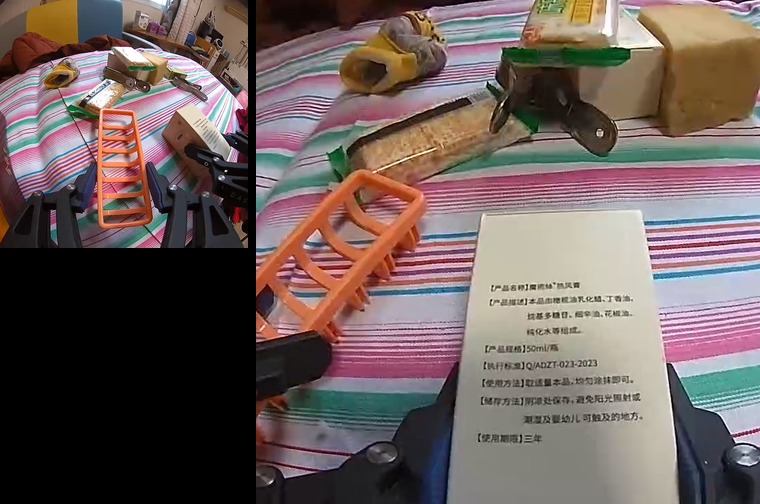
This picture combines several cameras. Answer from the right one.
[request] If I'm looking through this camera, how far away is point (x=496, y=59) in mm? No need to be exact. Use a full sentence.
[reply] From where the picture was taken, point (x=496, y=59) is about 306 mm away.
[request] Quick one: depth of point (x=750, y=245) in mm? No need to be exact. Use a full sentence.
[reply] The distance between the camera and point (x=750, y=245) comes out to 171 mm.
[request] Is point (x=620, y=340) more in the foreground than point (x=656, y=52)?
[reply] yes
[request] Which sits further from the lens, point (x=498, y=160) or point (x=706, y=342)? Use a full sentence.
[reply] Measured from the camera, the farther of point (x=706, y=342) and point (x=498, y=160) is point (x=498, y=160).
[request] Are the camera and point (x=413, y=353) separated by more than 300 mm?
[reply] no
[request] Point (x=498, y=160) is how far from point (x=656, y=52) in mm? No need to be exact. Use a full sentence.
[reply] Measured point to point, point (x=656, y=52) and point (x=498, y=160) are 107 mm apart.
